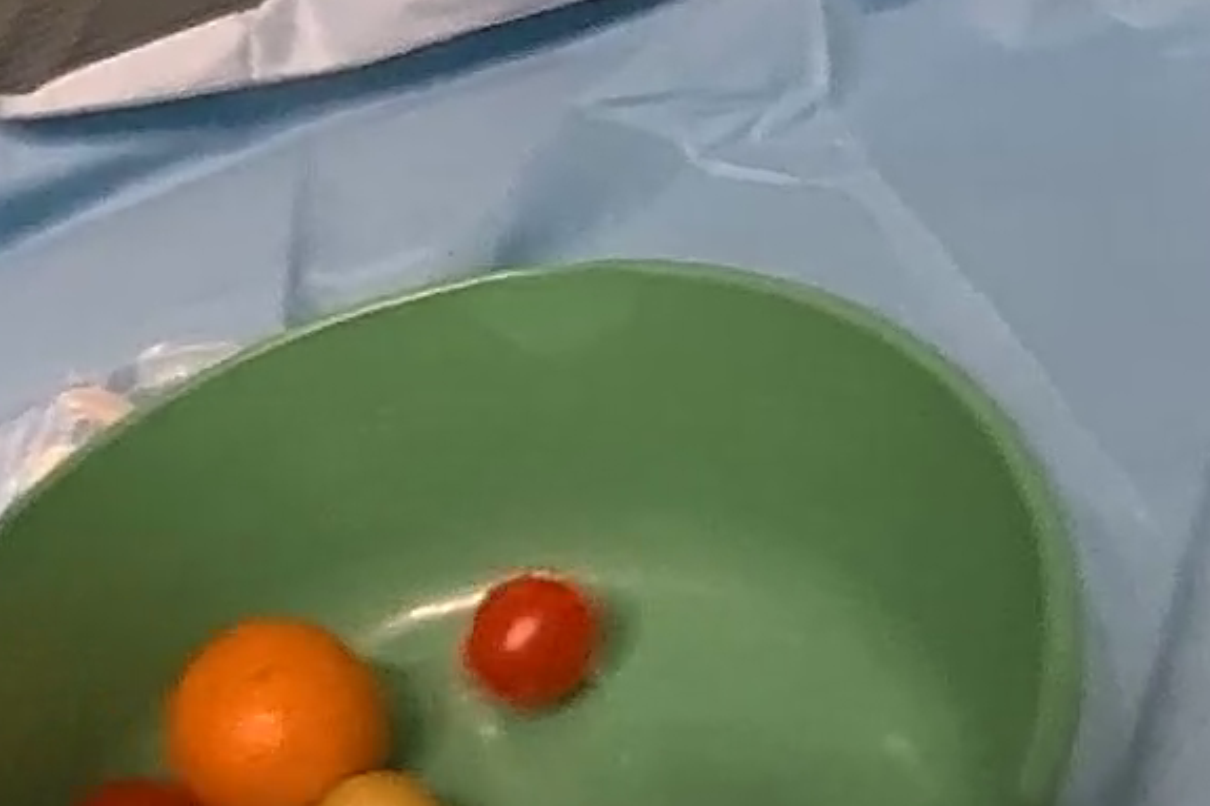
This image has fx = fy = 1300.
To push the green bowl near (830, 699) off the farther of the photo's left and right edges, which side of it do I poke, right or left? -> right
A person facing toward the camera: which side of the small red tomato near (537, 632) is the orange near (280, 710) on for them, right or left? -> right
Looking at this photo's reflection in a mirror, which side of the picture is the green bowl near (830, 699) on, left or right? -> left
